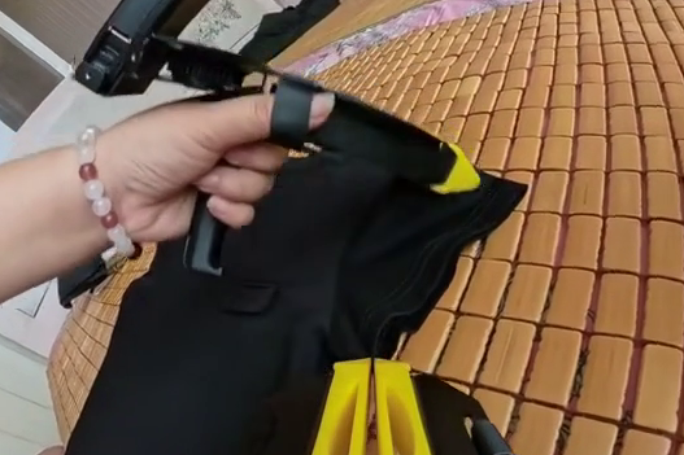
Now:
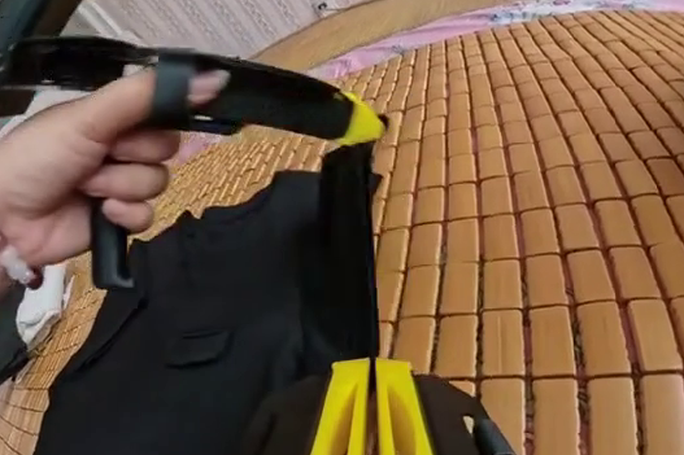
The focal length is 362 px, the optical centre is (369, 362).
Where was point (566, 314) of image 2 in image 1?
[578, 341]
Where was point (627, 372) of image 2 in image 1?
[616, 420]
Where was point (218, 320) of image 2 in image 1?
[271, 273]
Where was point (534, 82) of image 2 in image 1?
[624, 64]
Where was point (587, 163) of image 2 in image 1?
[655, 172]
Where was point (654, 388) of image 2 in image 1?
[638, 441]
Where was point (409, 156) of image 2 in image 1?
[476, 129]
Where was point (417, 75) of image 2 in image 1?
[506, 36]
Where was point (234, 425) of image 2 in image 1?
[265, 375]
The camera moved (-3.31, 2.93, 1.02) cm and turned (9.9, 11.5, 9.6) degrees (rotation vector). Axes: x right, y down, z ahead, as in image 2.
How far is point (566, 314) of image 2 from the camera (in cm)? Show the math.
Match in image 1: (578, 341)
Lens distortion: too large to triangulate
Depth by eye ≈ 17.0 cm
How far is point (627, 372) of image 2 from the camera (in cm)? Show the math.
Match in image 1: (616, 420)
Lens distortion: too large to triangulate
Depth by eye ≈ 14.2 cm
